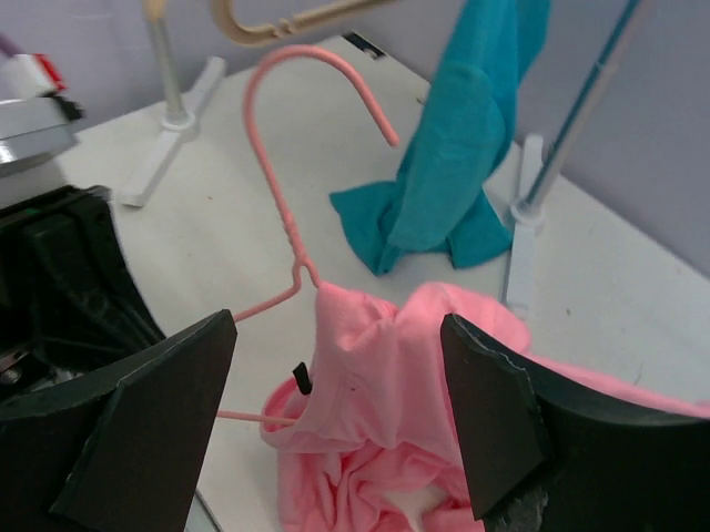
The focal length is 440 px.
Question: camera to the surface at (92, 253) distance pls
Report lengths in inches. A rough figure will do. Write numbers in words.
Answer: Ten inches

Question: camera to the t-shirt at (387, 378) distance pls
Report lengths in inches. A rough figure will do. Write numbers in words.
Answer: Eight inches

Question: camera to the surface at (448, 495) distance pls
Report lengths in inches. A rough figure will do. Write numbers in words.
Answer: Sixteen inches

Question: camera to the surface at (231, 216) distance pls
Report lengths in inches. A rough figure will do. Write numbers in words.
Answer: Twenty-five inches

Question: camera to the surface at (124, 65) distance pls
Report lengths in inches. A rough figure will do. Write numbers in words.
Answer: Twenty-eight inches

